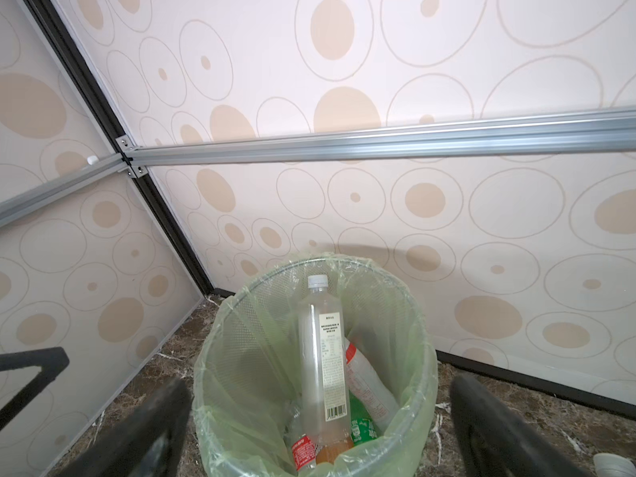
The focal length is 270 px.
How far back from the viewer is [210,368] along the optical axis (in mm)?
312

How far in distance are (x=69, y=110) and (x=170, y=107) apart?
0.751ft

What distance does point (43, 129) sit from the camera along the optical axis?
1.721 feet

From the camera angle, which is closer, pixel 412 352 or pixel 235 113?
pixel 412 352

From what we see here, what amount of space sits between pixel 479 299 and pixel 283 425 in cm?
39.9

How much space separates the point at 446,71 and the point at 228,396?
1.427ft

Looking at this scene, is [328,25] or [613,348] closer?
[328,25]

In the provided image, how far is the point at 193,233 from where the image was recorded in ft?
2.505

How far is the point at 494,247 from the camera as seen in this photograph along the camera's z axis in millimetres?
405

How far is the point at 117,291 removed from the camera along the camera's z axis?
668mm

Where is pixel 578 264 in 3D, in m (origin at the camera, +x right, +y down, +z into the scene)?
(0.357, 0.034, 0.366)

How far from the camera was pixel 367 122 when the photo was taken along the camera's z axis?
1.239 feet

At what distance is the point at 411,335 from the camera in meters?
0.323

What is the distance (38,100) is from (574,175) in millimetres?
875

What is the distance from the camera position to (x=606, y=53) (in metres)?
0.245

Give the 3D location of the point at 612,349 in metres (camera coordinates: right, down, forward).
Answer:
(0.455, 0.161, 0.413)

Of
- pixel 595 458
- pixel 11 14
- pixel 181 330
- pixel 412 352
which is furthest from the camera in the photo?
pixel 181 330

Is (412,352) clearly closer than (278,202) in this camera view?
Yes

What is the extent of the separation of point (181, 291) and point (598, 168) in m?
0.925

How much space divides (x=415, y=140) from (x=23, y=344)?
0.786 metres

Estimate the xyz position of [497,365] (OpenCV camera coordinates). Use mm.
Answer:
(355, 235, 531)

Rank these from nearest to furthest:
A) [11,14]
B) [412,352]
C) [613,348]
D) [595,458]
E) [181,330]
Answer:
[412,352] → [595,458] → [613,348] → [11,14] → [181,330]

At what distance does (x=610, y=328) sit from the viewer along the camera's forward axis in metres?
0.397
